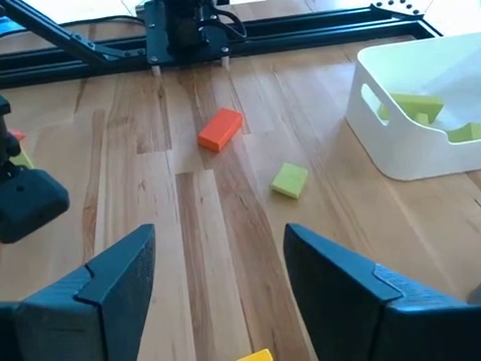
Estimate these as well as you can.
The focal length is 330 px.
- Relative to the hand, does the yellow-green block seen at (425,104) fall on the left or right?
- right
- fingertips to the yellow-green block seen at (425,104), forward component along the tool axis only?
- 0.283 m
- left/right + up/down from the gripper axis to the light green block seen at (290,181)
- right by 0.091 m and down by 0.063 m
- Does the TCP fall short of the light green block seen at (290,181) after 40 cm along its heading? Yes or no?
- no
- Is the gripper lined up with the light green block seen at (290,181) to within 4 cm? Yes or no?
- no
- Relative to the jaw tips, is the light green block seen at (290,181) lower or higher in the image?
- higher
